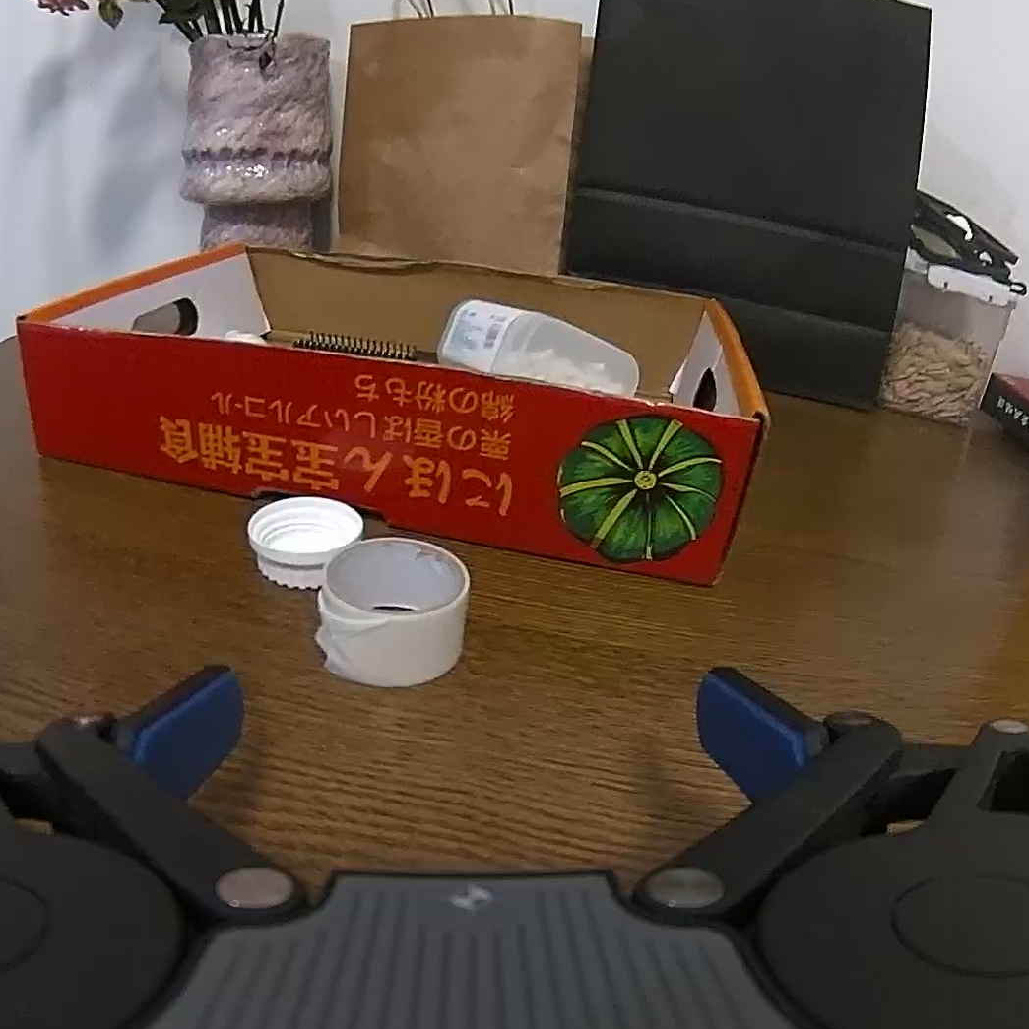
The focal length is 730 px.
1. After mirroring the image left-to-right, would the small white bottle @ (490,338) sit to the right or left of the white cap @ (293,538)?
left
2. Sliding the white cap @ (293,538) straight sideways out of the frame, which way is the shorter trip, left or right?
left
3. If the gripper ignored the item closer to the image's top edge, which of the white tape roll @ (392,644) or the small white bottle @ (490,338) would it pick?
the white tape roll
4. Suppose a radar at the camera lens pinged once. Would the echo off the white tape roll arrive after the echo off the small white bottle @ (490,338)?
no
5. Flicking between left and right images of a stereo camera here, which would appear to jump less: the small white bottle @ (490,338) or the white tape roll?
the small white bottle
6. In a y-up frame laid over the photo, is the y component of the offset vector from the white cap @ (293,538) toward the small white bottle @ (490,338) positive or negative?
positive
